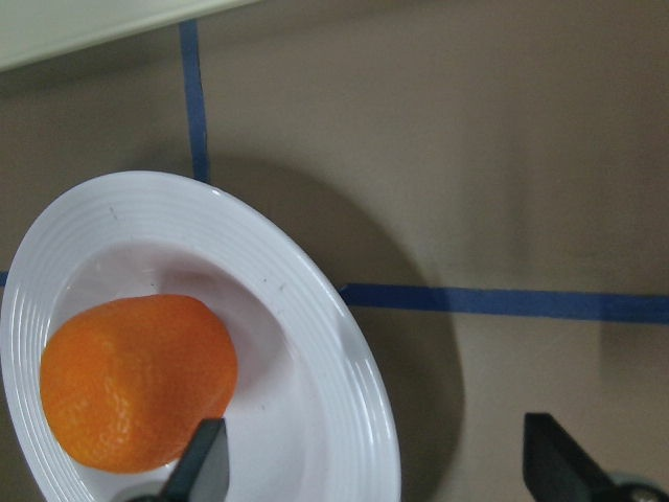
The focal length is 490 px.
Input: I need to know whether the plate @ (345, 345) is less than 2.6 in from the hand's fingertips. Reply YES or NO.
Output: YES
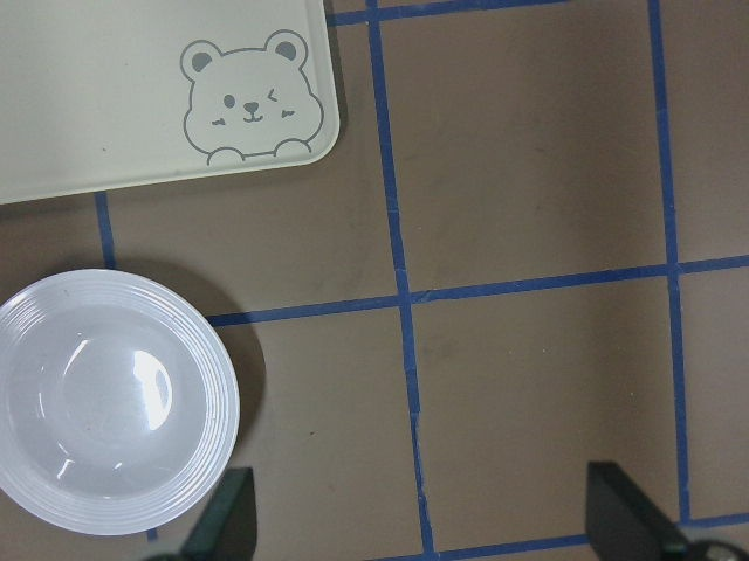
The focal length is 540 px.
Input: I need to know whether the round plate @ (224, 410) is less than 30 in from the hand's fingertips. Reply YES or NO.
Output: YES
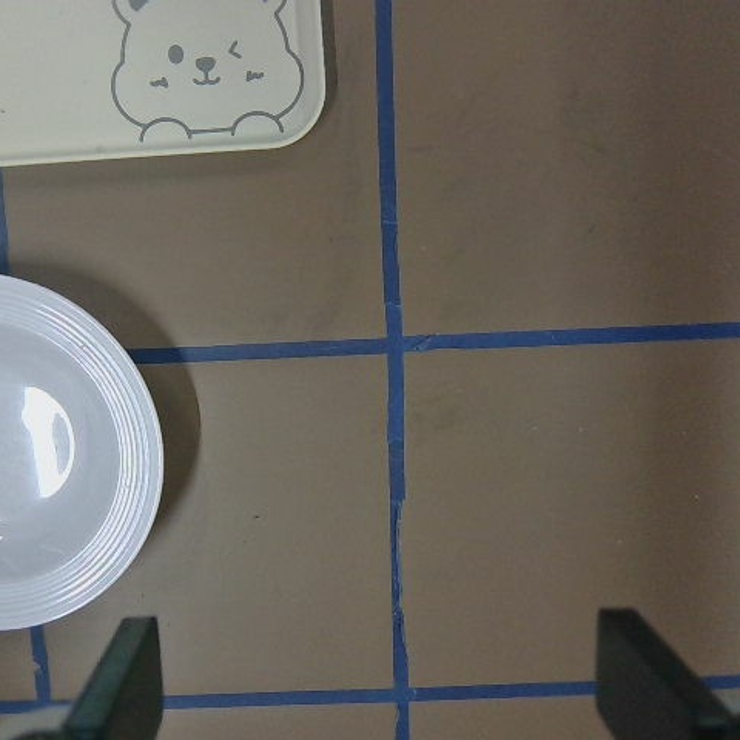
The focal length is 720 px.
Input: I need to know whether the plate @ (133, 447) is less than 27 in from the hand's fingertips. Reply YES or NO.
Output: YES
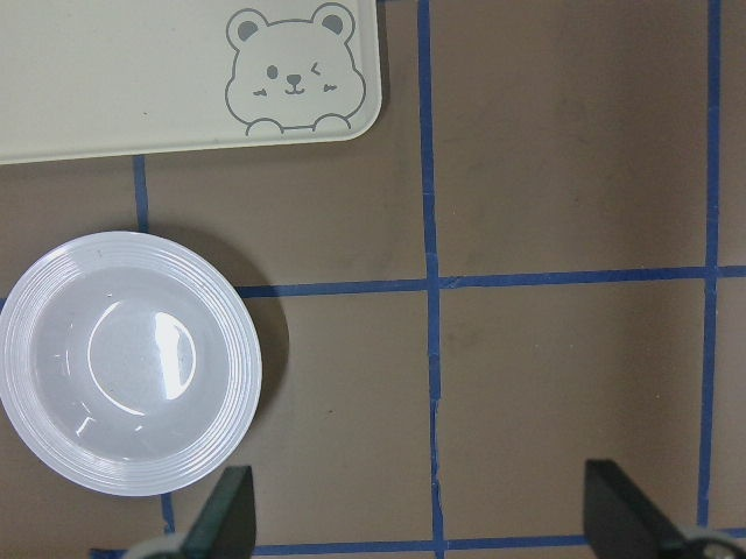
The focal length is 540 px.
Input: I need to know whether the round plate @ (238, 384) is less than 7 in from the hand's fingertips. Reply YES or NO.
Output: NO
